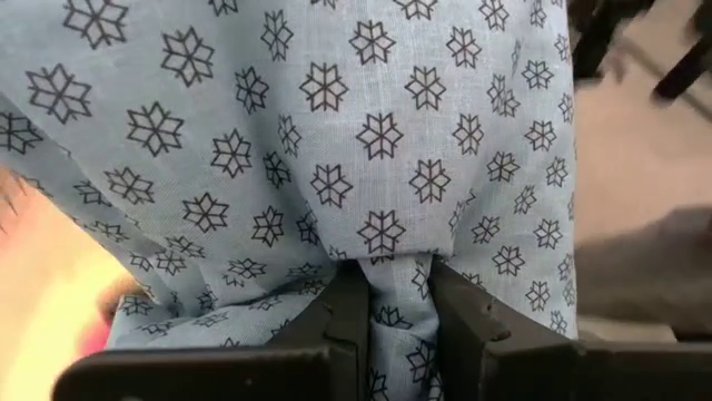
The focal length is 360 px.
<question>Give the depth of point (544, 293) relative to the camera. (Unit: inches)</question>
<answer>About 4 in.</answer>
<question>Would you say point (147, 124) lies more than 1.2 in from where the camera is? Answer yes or no.</question>
<answer>Yes.</answer>
<question>Please compute the straight-line distance between point (305, 45) and point (128, 360). (Unit: inches)</question>
<answer>About 2 in.</answer>
<question>From the camera's point of view, is point (237, 306) more than 9 in away? Answer yes or no.</question>
<answer>No.</answer>
<question>Give an estimate of the distance between point (562, 76) and point (147, 124). (Unit: inches)</question>
<answer>About 4 in.</answer>
